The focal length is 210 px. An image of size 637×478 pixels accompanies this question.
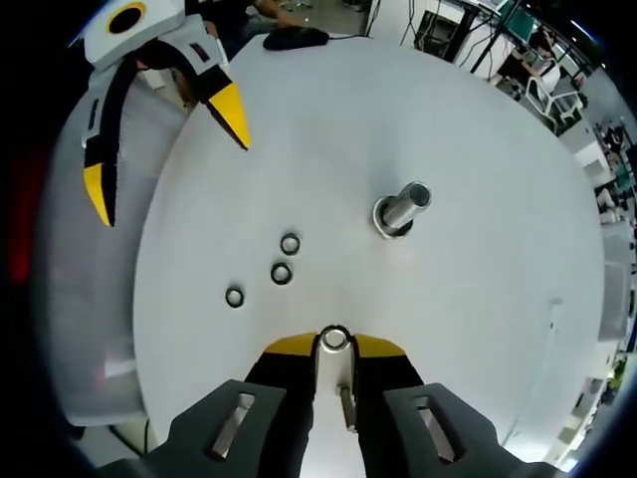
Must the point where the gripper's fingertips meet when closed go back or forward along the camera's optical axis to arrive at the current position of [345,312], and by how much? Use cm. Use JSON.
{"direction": "forward", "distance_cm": 4.2}

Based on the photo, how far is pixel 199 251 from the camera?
0.17 metres

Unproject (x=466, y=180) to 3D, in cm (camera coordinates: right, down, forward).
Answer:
(16.1, -7.1, 19.5)

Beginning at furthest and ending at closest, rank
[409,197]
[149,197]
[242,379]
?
[149,197] → [242,379] → [409,197]

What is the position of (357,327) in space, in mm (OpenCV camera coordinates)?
(27, 70, 165)

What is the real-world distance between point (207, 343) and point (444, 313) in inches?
8.77

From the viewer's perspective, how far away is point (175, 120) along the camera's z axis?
19.6 centimetres

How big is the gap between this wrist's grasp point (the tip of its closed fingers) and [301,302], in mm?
51

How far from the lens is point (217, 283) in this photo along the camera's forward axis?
169 millimetres

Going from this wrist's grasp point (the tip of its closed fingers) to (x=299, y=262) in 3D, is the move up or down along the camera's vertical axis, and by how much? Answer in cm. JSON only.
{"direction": "up", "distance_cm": 4.6}

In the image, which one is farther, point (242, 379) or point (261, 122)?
point (261, 122)

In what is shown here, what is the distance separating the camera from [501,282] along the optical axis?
175mm

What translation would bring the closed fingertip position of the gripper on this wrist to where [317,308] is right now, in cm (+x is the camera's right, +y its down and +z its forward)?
(-1.1, -0.9, 4.2)

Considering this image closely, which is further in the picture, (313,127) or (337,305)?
(313,127)

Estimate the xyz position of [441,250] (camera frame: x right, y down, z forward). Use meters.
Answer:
(0.110, 0.007, 0.179)

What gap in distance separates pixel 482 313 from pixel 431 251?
0.310ft

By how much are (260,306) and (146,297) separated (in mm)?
139

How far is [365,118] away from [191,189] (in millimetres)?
205

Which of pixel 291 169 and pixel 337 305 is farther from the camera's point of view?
pixel 291 169

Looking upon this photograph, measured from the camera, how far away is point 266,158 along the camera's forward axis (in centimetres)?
19.2

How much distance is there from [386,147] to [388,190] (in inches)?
1.99

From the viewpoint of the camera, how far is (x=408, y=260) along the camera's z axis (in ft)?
0.58

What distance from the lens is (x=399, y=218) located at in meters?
0.14

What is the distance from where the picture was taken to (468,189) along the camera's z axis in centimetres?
19.3

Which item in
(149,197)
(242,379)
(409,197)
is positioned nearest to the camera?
(409,197)

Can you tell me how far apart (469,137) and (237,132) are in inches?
10.83

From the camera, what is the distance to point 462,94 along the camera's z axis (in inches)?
9.05
